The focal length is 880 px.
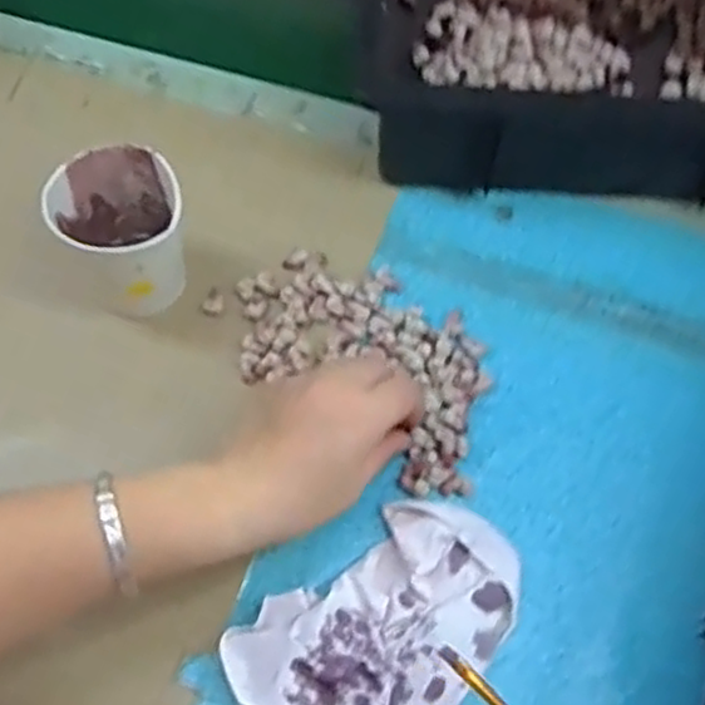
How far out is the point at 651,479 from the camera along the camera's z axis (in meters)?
0.493

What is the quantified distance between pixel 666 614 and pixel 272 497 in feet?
0.719

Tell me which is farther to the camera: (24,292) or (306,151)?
(306,151)

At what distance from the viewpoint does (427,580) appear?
1.503 feet

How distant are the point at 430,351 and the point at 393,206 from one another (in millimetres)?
112

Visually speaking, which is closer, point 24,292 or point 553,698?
point 553,698

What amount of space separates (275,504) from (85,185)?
0.726ft

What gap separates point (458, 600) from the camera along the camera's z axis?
451mm

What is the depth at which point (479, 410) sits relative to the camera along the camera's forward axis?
1.680 feet

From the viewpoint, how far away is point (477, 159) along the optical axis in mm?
543

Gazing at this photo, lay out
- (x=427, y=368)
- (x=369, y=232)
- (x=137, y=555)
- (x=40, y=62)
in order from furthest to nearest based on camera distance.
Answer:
(x=40, y=62), (x=369, y=232), (x=427, y=368), (x=137, y=555)

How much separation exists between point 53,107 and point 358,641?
410 millimetres

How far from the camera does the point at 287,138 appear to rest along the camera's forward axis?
60.9cm

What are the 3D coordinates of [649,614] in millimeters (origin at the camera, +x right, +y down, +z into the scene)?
(157, 139, 459)

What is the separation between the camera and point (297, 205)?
58.1cm

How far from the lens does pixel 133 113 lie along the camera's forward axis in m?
0.606

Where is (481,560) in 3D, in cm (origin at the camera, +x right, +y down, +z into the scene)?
(6.8, 11.0, 46.0)

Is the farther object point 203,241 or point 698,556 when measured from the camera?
point 203,241

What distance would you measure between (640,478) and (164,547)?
26.7 centimetres

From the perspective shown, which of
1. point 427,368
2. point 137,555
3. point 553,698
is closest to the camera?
point 137,555

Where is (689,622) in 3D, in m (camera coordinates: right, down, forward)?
(0.175, 0.141, 0.450)

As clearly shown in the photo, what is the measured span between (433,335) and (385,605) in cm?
16.4

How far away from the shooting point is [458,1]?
2.164 ft
